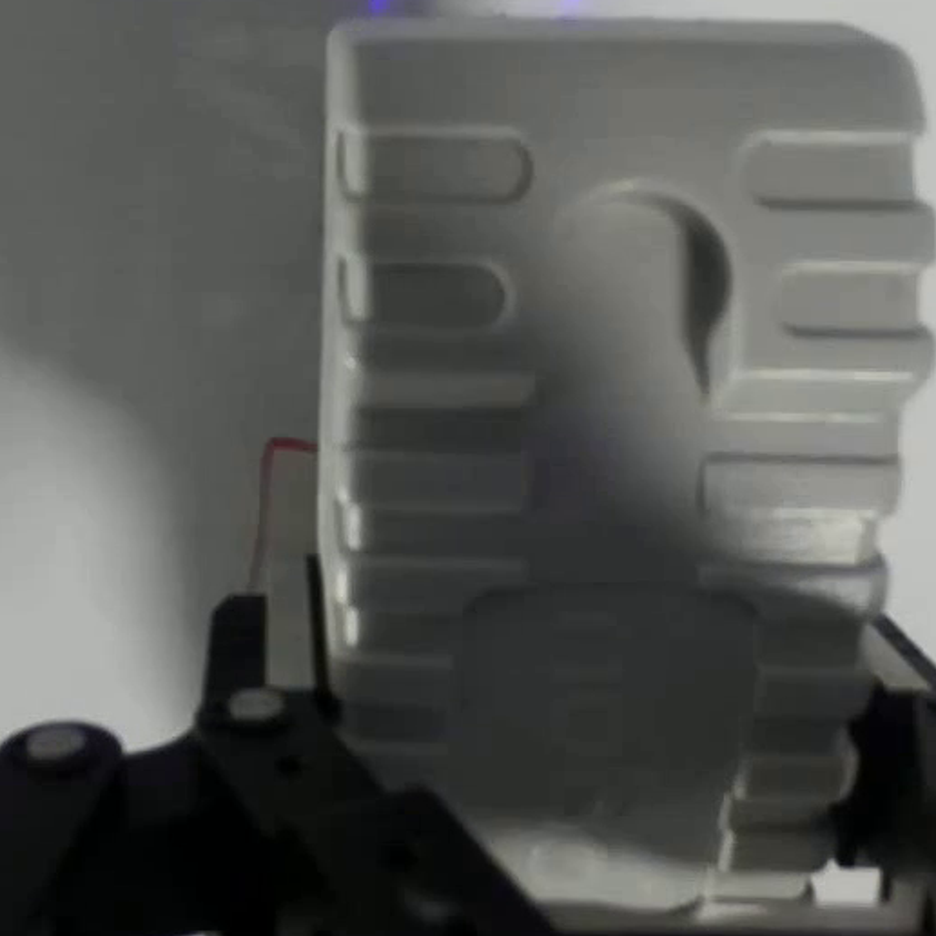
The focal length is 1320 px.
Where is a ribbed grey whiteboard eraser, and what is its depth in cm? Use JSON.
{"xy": [628, 220], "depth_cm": 11.9}
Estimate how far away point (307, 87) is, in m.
0.210
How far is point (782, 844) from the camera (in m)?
0.137
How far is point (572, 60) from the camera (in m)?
0.116
